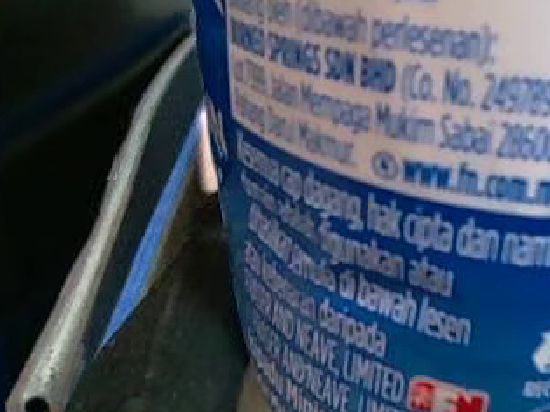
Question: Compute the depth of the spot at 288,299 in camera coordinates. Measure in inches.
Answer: 2.5in.

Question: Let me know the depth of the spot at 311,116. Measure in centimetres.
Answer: 5.7cm.

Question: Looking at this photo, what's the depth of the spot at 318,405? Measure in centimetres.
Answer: 6.5cm.

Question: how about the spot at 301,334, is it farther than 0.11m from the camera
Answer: Nope.

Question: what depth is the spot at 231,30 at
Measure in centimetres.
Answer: 6.1cm.

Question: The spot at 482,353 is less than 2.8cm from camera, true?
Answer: Nope.

